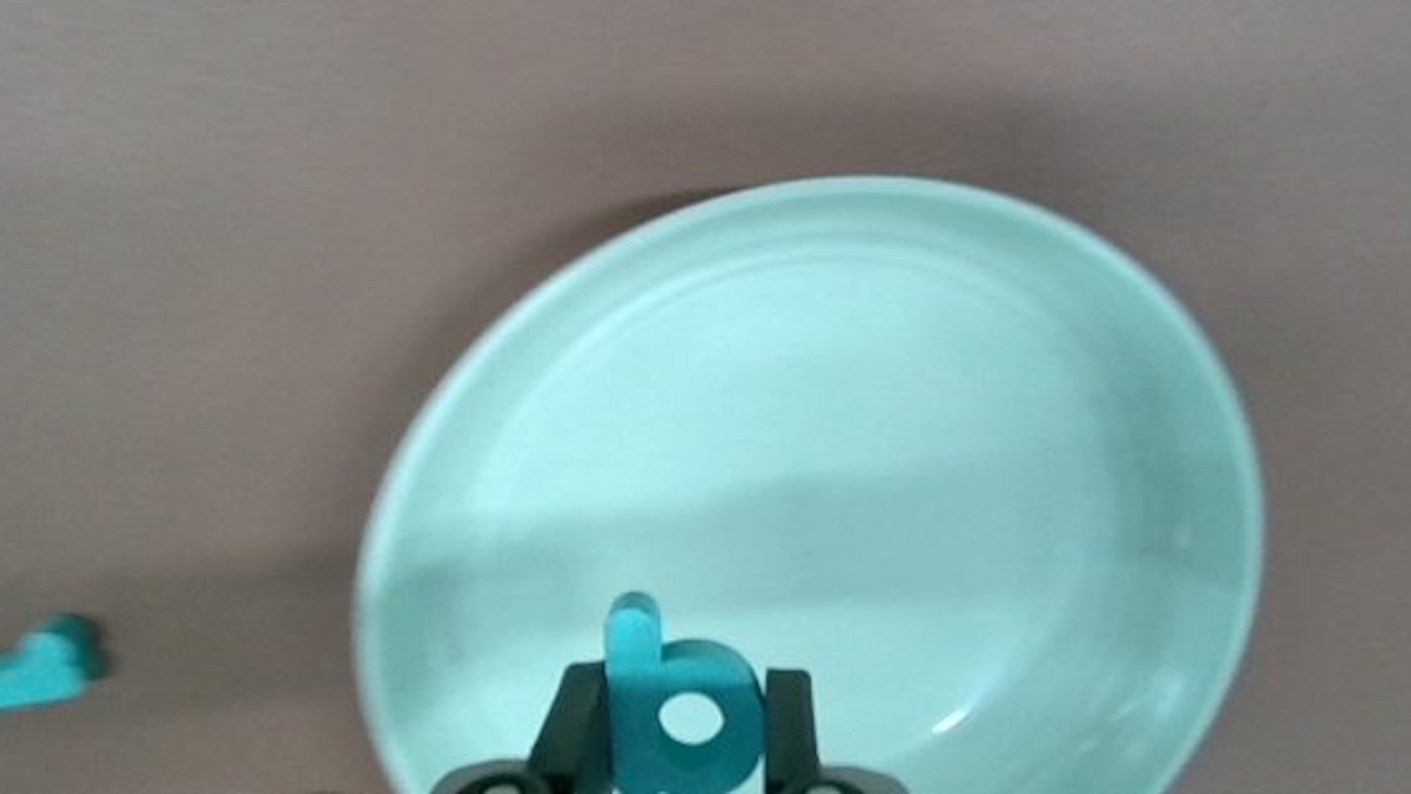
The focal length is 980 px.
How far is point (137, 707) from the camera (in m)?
0.217
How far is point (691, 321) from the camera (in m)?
0.205
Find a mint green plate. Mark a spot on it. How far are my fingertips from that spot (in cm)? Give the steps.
Where the fingertips would meet: at (693, 727), depth ≈ 16.4 cm
Mint green plate: at (910, 449), depth ≈ 22.4 cm
Ahead = object depth − fingertip depth = 22.4 − 16.4 = 6.0 cm
Right of the fingertips ≈ 4.6 cm
Down from the fingertips ≈ -4.2 cm
Distance = √(ahead² + right² + down²) = √(6.0² + 4.6² + (-4.2)²) = 8.6 cm
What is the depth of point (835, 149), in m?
0.205
